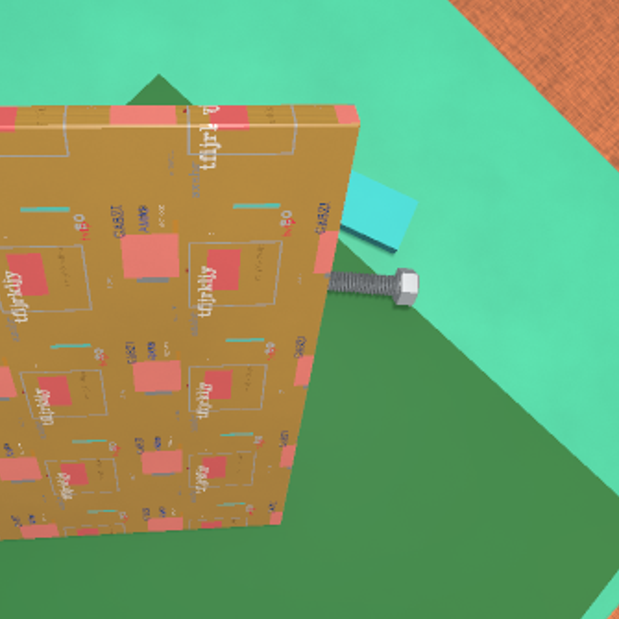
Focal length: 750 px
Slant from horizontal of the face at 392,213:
0 deg
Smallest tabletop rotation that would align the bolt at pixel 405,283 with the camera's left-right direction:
3 deg
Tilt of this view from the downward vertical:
15 deg
